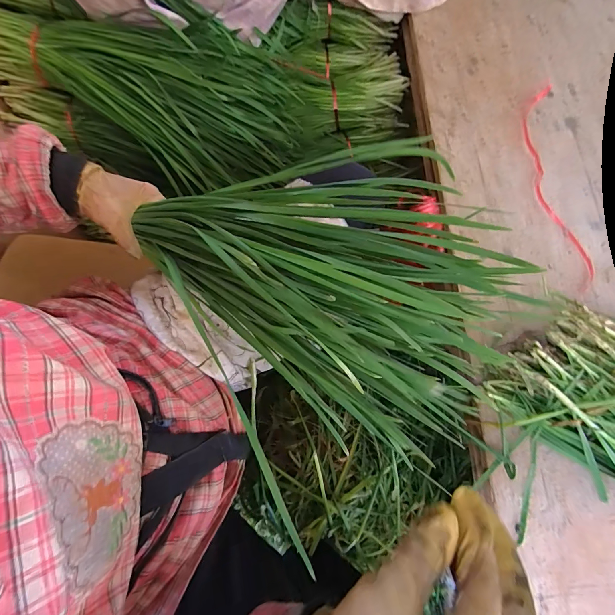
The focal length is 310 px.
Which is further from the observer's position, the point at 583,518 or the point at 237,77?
the point at 237,77

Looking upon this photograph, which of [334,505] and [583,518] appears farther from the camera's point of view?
[334,505]

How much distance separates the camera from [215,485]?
1.029ft

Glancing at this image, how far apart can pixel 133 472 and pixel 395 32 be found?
0.716m

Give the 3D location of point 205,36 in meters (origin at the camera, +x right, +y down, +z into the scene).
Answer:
(-0.147, -0.390, 0.447)

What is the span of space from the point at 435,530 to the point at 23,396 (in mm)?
266

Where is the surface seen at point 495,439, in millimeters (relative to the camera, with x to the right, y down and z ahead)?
(195, 137, 321)

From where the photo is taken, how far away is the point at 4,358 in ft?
0.638

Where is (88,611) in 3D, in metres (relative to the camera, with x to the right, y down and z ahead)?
(-0.148, 0.206, 0.210)

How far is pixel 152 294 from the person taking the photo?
36.7 centimetres

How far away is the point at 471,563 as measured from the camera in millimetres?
158

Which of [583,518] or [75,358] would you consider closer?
[75,358]

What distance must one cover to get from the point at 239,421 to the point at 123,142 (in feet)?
1.597

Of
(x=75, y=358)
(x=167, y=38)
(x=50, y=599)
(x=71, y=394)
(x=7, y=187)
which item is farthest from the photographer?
(x=167, y=38)

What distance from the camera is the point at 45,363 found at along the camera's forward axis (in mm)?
209

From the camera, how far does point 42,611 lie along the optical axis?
160 mm

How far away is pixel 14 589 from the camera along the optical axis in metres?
0.158

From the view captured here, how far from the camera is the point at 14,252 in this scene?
0.464 m

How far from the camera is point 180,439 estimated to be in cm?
30.2

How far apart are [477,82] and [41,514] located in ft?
2.139

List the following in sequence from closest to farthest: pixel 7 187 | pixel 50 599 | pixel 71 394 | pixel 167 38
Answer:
pixel 50 599, pixel 71 394, pixel 7 187, pixel 167 38

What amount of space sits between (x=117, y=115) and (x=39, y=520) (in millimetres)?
538

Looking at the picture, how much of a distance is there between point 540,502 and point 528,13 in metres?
0.689
